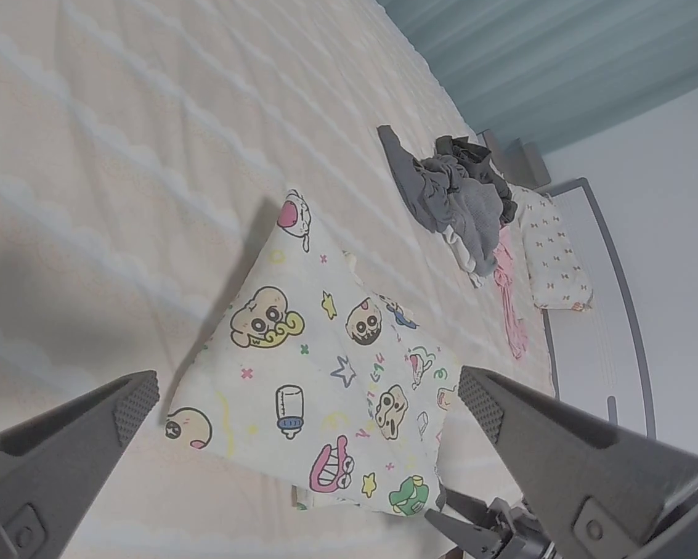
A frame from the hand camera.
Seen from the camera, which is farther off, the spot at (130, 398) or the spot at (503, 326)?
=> I think the spot at (503, 326).
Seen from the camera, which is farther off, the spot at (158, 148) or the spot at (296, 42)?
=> I think the spot at (296, 42).
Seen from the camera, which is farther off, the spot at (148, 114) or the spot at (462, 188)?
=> I think the spot at (462, 188).
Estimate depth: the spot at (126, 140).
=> The depth is 7.1in.
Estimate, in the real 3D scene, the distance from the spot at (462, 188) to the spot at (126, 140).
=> I get 24.0in.
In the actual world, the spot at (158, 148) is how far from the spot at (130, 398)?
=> About 7.9in apart.
